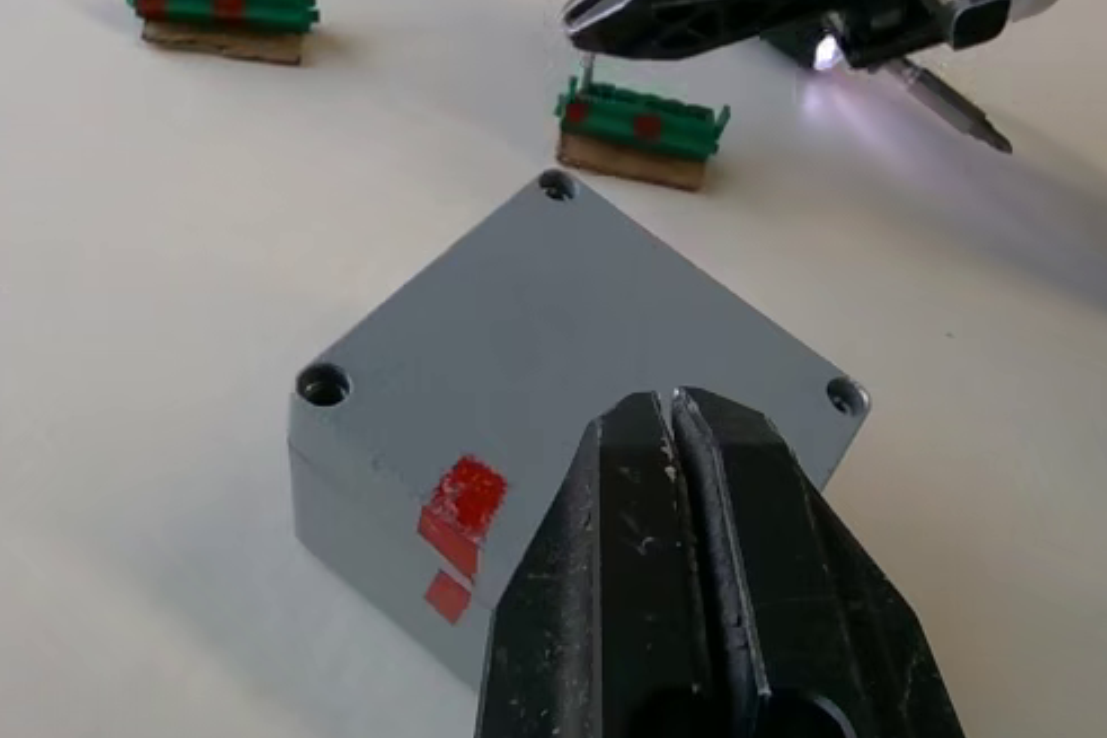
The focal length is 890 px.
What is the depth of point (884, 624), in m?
0.066
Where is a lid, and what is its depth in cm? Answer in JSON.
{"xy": [603, 326], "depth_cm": 15.1}
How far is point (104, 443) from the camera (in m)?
0.181
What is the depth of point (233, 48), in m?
0.242
